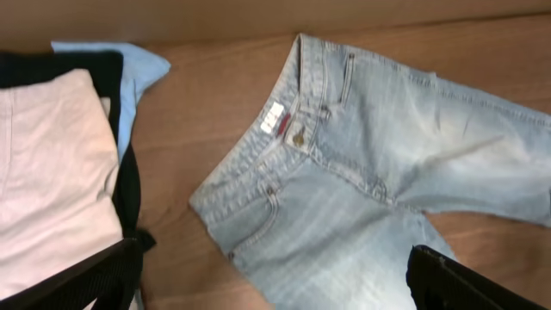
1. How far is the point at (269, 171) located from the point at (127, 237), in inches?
8.4
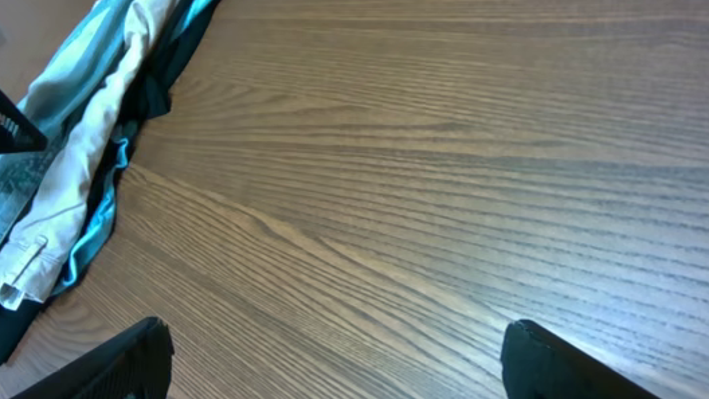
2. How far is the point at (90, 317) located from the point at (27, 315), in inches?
4.1
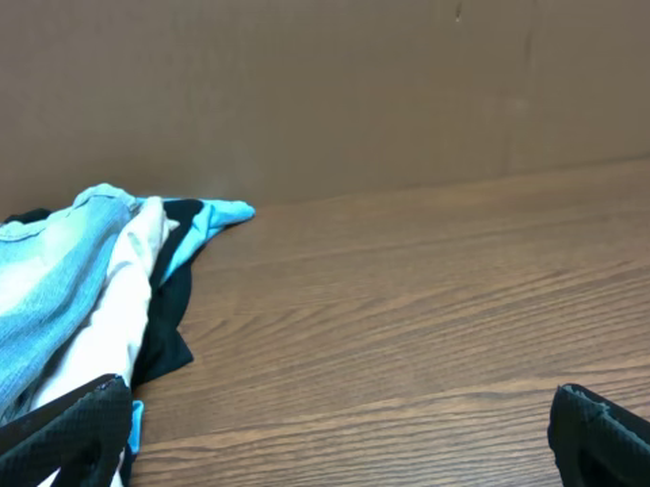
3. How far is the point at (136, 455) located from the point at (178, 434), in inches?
1.1
